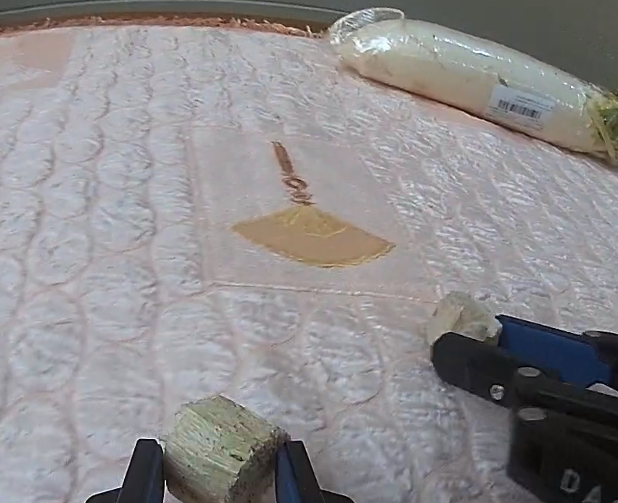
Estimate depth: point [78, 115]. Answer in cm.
27.1 cm.
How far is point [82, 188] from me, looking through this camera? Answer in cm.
21.8 cm.
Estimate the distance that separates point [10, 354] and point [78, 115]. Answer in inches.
7.2 in.
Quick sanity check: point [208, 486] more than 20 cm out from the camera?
No.
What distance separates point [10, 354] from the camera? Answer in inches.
5.6 in.
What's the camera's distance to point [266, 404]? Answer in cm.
15.5 cm.
